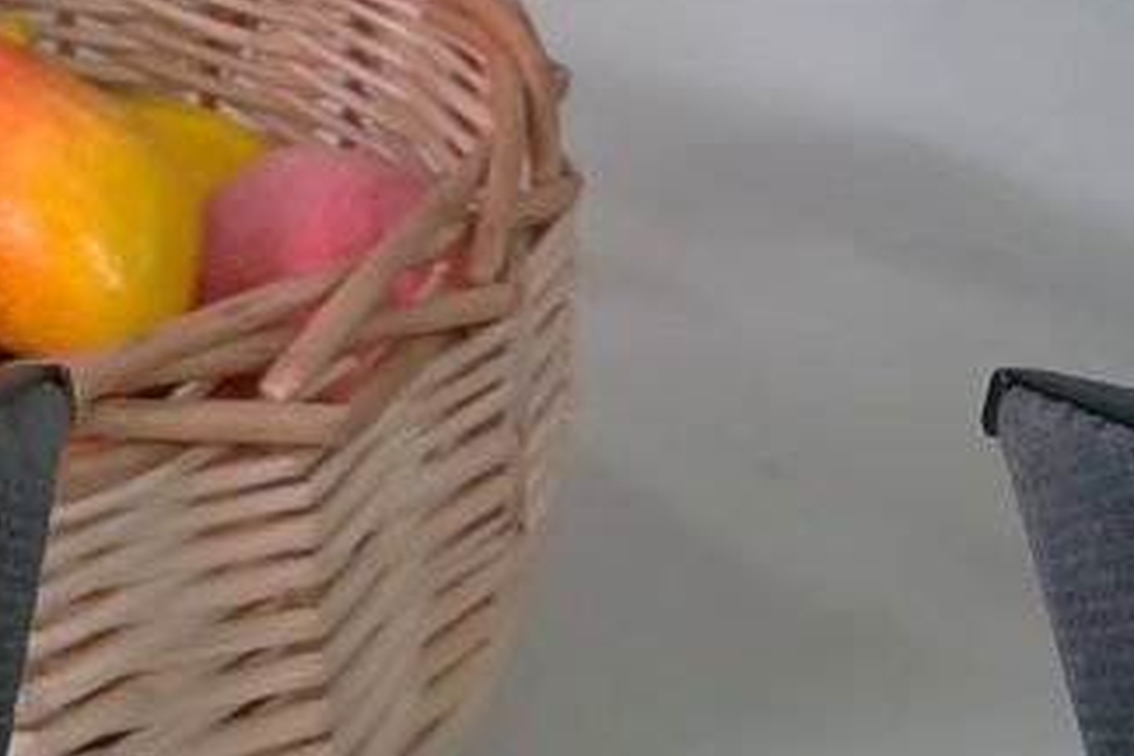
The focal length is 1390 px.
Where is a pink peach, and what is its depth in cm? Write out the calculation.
Pixel: (330, 225)
Edge pixels: (204, 237), (413, 175)
Size in pixels = √((413 - 204)² + (237 - 175)²) = 218 px
Actual size ≈ 3.8 cm
Distance from the camera = focal length × actual size / size in pixels = 1390 × 3.8 / 218 = 24.2 cm
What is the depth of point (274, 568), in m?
0.165
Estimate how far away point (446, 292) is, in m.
0.174
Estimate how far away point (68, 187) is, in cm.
22.2
